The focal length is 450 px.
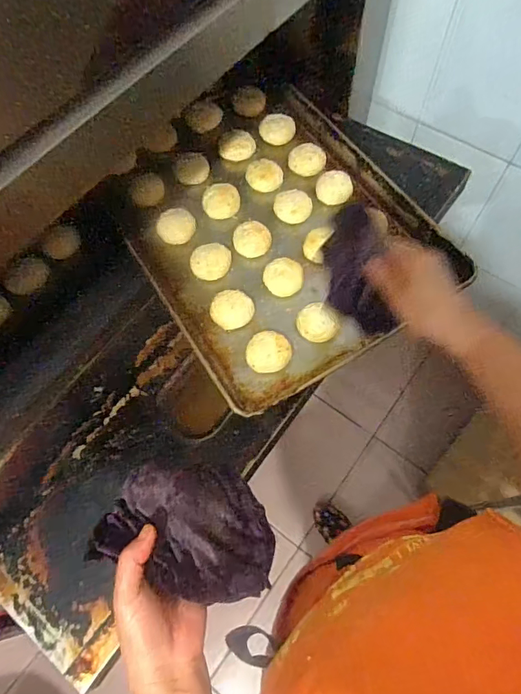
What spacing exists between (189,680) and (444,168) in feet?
2.704

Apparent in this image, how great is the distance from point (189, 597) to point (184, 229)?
0.530 metres

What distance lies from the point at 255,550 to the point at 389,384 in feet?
3.601

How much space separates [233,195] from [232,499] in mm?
512

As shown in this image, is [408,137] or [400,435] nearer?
[408,137]

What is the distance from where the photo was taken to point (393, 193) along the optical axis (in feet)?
2.398

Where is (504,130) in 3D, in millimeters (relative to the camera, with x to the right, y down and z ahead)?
(487, -431, 905)

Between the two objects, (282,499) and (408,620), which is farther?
(282,499)

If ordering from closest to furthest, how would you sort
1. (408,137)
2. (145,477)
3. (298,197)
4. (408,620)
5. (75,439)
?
(408,620)
(145,477)
(75,439)
(298,197)
(408,137)

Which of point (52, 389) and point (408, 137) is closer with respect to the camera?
point (52, 389)

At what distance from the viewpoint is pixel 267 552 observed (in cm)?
41.1

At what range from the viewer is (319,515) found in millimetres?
1356

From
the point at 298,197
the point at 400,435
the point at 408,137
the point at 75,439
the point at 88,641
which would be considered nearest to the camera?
the point at 88,641

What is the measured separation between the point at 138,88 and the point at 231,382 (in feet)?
1.773

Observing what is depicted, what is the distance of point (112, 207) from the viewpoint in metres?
0.737

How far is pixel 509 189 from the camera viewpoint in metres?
0.988

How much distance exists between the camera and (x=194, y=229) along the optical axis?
0.739 metres

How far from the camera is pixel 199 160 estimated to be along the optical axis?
809 millimetres

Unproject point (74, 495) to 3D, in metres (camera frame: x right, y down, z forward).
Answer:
(-0.240, 0.191, 0.585)

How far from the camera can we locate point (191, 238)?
0.740 metres

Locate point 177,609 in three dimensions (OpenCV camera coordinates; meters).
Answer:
(-0.069, 0.218, 0.377)

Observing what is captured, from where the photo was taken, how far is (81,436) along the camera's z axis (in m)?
0.617

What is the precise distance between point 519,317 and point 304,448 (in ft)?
2.424
